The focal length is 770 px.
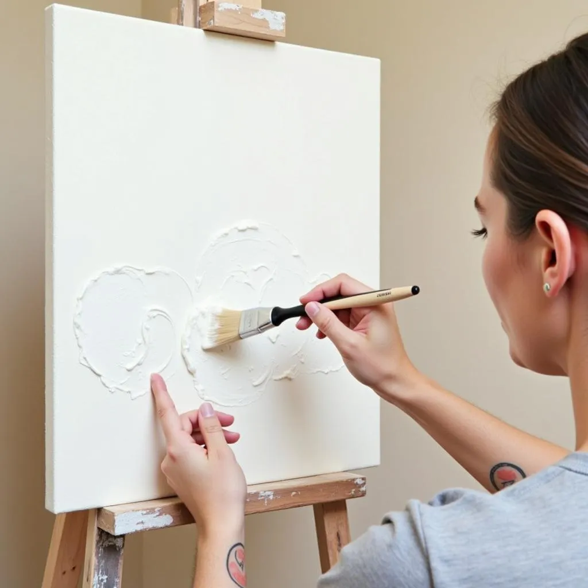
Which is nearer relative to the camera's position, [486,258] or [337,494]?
[486,258]

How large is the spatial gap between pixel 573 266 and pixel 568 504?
0.20 metres

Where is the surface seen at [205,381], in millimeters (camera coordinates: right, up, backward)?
(-121, -120, -1051)

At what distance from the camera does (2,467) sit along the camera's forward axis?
151 cm

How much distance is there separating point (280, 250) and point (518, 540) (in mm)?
626

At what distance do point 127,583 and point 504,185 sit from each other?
55.8 inches

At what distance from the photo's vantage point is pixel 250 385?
109cm

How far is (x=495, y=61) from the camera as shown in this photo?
1.32 meters

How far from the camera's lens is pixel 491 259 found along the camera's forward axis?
2.50ft

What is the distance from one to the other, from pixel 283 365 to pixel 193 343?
15cm

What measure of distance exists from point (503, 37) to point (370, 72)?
0.91 ft

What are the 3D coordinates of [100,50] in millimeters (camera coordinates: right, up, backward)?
(-241, 304, -959)

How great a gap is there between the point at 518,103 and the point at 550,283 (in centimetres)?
18

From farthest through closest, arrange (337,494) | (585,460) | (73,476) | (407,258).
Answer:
(407,258) > (337,494) > (73,476) > (585,460)

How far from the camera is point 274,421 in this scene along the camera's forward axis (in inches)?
43.7

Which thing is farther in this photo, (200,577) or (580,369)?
(200,577)

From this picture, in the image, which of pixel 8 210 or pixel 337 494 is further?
pixel 8 210

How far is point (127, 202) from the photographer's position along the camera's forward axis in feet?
3.22

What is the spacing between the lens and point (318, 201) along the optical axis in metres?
1.15

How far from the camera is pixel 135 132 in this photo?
986 millimetres

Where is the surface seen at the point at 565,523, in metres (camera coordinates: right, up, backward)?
(0.20, -0.17, -0.58)

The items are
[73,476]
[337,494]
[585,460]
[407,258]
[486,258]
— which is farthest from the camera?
[407,258]

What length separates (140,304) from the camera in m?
1.00
